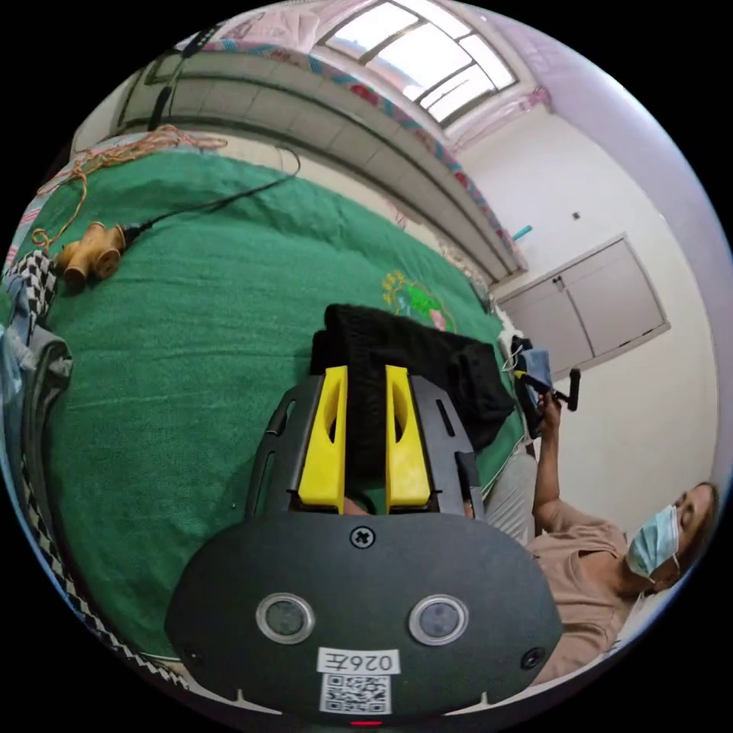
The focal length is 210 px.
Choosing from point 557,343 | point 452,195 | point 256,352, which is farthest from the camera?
point 557,343

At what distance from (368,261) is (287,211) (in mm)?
206

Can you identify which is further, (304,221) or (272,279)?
(304,221)

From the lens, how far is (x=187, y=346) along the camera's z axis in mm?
179

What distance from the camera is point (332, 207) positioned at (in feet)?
1.333

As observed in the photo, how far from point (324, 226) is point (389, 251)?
7.57 inches

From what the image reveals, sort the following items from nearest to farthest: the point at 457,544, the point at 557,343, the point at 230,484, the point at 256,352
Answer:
1. the point at 457,544
2. the point at 230,484
3. the point at 256,352
4. the point at 557,343

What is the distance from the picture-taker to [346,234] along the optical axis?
419 mm

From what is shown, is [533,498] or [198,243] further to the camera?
[533,498]

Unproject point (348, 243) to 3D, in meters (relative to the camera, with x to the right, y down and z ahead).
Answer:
(-0.048, -0.283, 0.420)

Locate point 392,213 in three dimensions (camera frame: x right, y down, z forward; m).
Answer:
(0.081, -0.582, 0.654)

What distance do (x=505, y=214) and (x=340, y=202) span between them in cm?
304.6

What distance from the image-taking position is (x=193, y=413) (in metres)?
0.167

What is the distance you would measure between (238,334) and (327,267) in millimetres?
212

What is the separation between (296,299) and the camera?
0.941 ft

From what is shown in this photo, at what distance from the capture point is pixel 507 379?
0.812m

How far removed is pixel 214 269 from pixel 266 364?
15.3 centimetres

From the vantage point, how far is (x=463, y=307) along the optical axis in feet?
2.393

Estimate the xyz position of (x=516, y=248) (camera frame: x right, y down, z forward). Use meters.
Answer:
(1.650, -1.412, 1.854)

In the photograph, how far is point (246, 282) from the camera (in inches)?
9.61

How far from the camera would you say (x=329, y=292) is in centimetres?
33.2

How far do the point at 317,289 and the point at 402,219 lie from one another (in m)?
0.631

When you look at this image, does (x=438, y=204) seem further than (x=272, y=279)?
Yes
